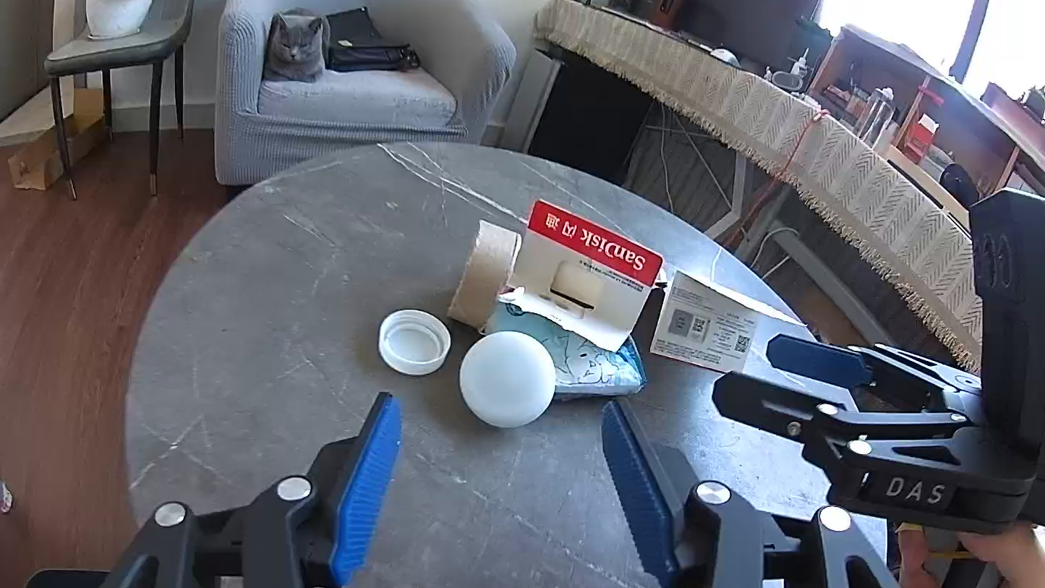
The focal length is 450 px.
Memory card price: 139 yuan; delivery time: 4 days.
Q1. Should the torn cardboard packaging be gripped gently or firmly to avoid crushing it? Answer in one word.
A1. Gently

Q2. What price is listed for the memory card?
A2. 139 yuan

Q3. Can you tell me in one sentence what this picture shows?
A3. A pair of gripper jaws with blue pads reaches over a round grey table holding a few small items, with a cat resting on an armchair behind it.

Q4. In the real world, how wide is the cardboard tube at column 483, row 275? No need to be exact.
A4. 2 cm

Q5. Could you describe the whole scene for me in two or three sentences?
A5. A round grey table with pale veins stands in a room with a reddish-brown wooden floor, and on it are packaging, a roll of tape, and white round objects. Behind it, a grey cat sits on a light-coloured armchair beside a black bag. On the right, a second black gripper is held by a hand, with a fringed cloth and a cluttered desk by a bright window beyond it.

